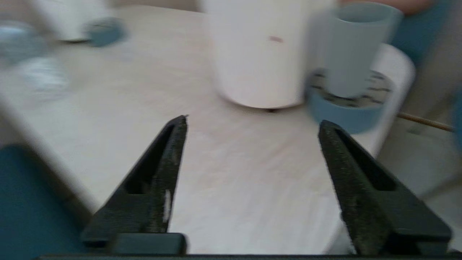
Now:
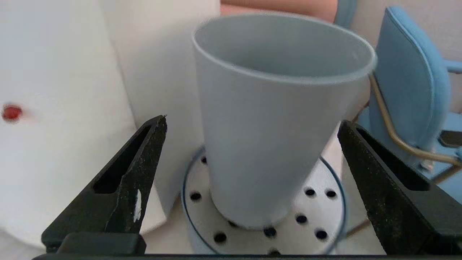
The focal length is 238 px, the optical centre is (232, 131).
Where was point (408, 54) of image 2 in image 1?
out of view
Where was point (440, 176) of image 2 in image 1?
out of view
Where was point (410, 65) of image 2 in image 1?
out of view
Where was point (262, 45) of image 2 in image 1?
[356, 15]
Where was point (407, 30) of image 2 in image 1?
out of view
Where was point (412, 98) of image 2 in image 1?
out of view
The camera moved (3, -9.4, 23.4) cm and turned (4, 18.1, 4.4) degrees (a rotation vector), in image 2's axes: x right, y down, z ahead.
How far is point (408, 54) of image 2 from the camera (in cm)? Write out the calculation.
Match in image 1: out of view, so can't triangulate
Estimated depth ≈ 55.4 cm
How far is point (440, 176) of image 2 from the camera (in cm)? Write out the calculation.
Match in image 1: out of view, so can't triangulate
Estimated depth ≈ 63.8 cm
